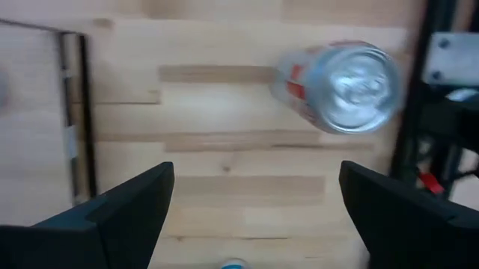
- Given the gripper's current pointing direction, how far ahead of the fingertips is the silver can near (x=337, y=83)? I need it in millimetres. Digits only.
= 62
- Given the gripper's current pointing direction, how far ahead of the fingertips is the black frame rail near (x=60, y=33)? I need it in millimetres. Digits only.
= 140
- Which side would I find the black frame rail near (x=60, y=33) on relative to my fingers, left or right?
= left
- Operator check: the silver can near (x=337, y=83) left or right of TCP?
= right
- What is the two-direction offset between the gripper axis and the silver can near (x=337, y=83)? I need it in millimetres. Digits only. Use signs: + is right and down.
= [52, -32]
